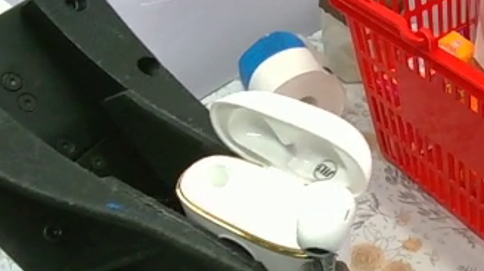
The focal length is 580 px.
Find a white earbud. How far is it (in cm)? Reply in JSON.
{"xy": [326, 203], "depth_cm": 14.8}
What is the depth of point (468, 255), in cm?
61.8
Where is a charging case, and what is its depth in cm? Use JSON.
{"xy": [291, 145], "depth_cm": 16.3}
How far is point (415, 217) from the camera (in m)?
0.659
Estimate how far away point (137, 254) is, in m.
0.174
